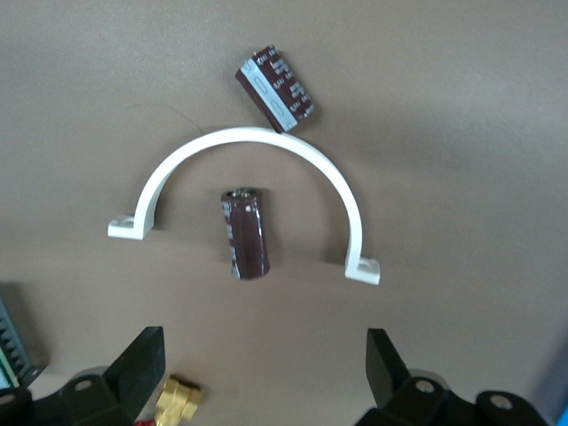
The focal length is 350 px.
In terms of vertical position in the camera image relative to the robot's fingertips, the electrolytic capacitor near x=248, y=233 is further up.
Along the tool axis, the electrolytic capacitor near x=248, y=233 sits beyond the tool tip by 8 centimeters.
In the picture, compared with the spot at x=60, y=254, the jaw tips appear lower.
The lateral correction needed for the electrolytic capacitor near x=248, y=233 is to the left.
